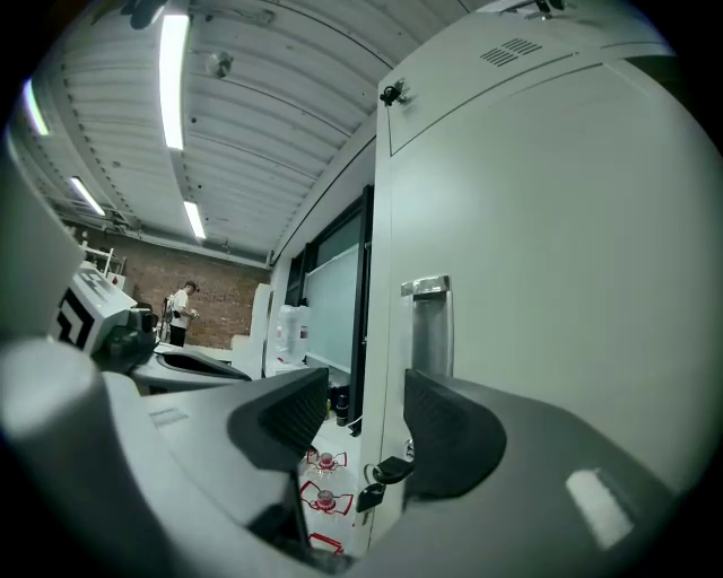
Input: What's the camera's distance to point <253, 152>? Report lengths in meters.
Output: 1.42
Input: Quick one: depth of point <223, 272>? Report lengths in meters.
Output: 3.46
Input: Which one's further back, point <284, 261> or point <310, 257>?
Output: point <284, 261>
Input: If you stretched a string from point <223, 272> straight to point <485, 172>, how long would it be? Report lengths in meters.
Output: 4.89
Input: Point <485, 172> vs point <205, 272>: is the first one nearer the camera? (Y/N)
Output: Y
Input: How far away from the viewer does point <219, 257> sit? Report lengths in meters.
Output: 3.35
